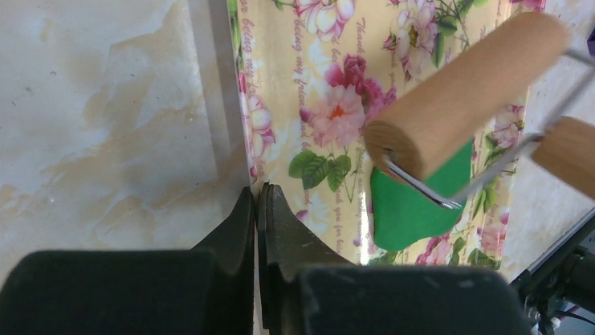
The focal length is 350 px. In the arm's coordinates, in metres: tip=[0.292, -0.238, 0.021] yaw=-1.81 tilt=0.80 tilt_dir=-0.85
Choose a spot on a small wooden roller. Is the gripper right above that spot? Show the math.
Small wooden roller: at (424, 128)
Spot straight below the gripper: (256, 189)
Gap right in the image ~ 0.045 m
Gap up in the image ~ 0.032 m
Image right, in the arm's axes = (cos(yaw), sin(yaw)) = (cos(-1.81), sin(-1.81)) = (-0.237, -0.972)
Image up, in the arm's axes = (-sin(yaw), cos(yaw)) = (0.972, -0.237)
Move = gap right * image right + gap up * image up = 0.045 * (-0.237, -0.972) + 0.032 * (0.972, -0.237) = (0.020, -0.051) m
New position = tip + move = (0.292, -0.238) + (0.020, -0.051) = (0.312, -0.289) m
Length of the move = sqrt(0.020**2 + (-0.051)**2) = 0.055 m
Lined up (within 0.02 m)? 0.055 >= 0.02, so no
